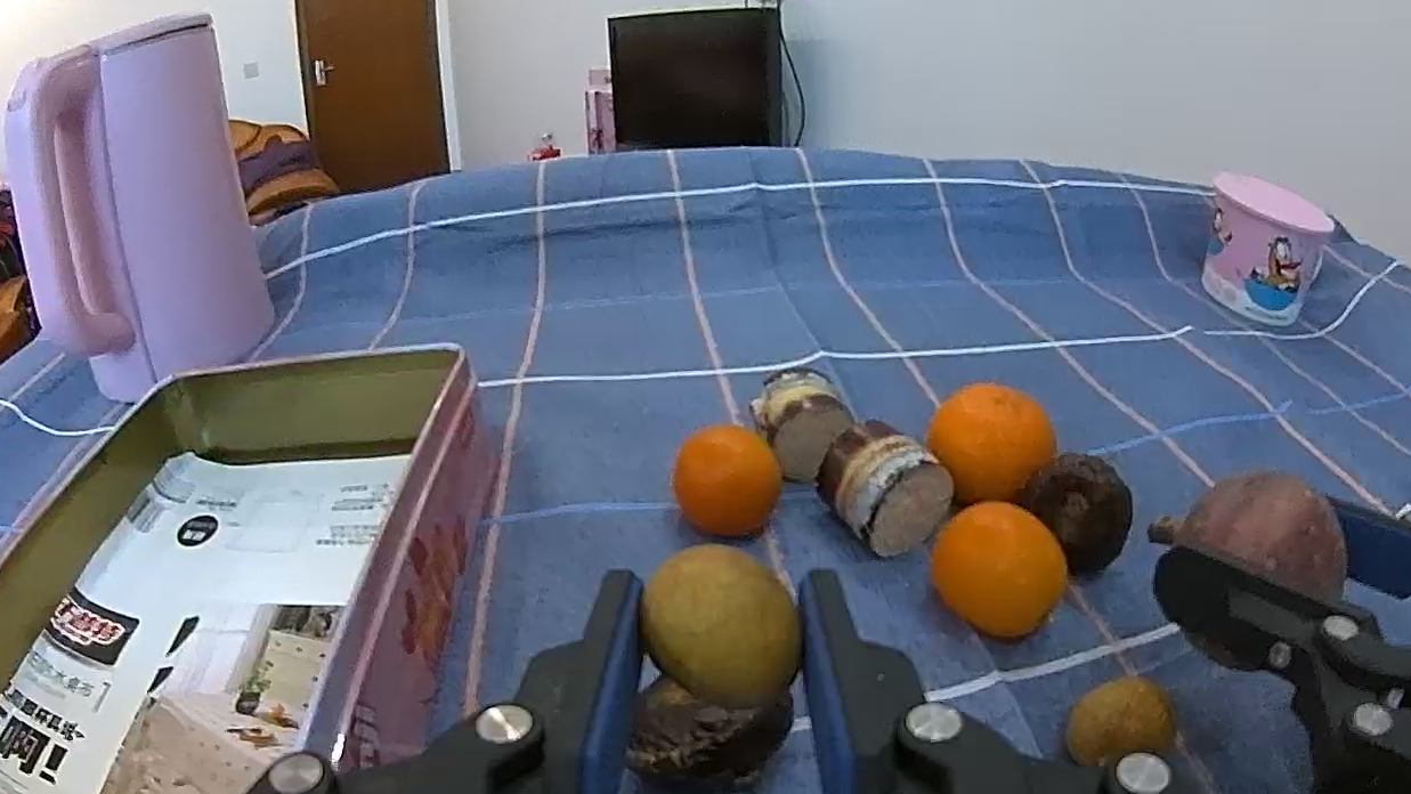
<question>With zero at the image's left edge, would a horizontal ruler reading at the pink cartoon cup exceed one at the tall pink kettle?</question>
<answer>Yes</answer>
<question>Assuming the lens faces south, is the pink cartoon cup west or east of the yellow-green round fruit at [723, 631]?</question>
<answer>West</answer>
<question>If the photo is flipped horizontally, on which side of the tall pink kettle would the yellow-green round fruit at [723, 631] appear: left or right?</question>
<answer>Left</answer>
<question>Which side of the frame, left or right, is free of the pink tin box at [362, 672]?</question>
<answer>Right</answer>
